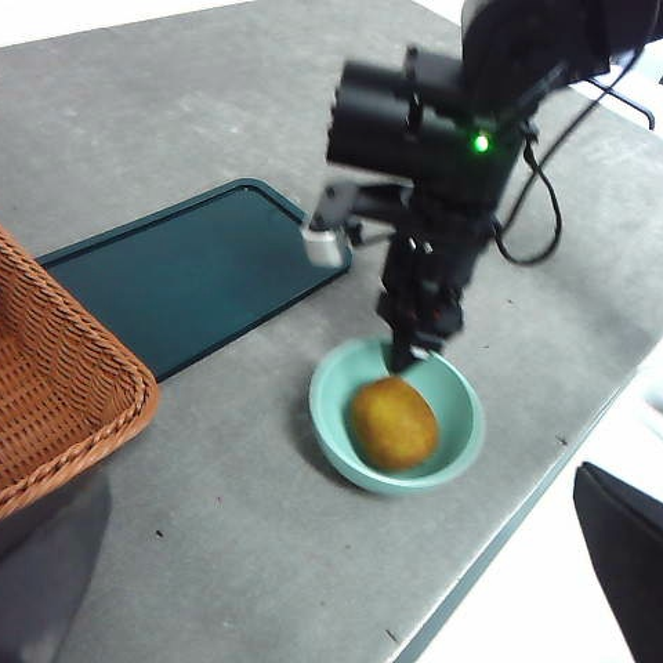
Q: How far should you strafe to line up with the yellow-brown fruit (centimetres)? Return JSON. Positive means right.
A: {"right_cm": 3.2}
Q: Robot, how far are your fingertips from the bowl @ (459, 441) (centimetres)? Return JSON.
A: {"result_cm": 33.4}
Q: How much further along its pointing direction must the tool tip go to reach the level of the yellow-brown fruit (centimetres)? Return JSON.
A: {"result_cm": 28.5}
